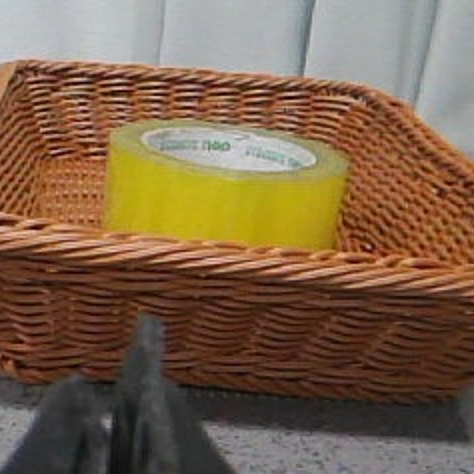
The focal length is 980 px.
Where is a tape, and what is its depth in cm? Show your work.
Position in the image: (187, 177)
Edges: (106, 170), (343, 195)
Span in the image = √((343 - 106)² + (195 - 170)²) = 238 px
Physical span ≈ 10.5 cm
Distance = focal length · physical span / span in the image = 980 · 10.5 / 238 = 43.2 cm
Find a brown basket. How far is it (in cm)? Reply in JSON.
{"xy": [449, 273], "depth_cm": 31.3}
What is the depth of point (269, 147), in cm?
48.4
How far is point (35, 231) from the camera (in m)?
0.308
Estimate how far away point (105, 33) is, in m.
0.769
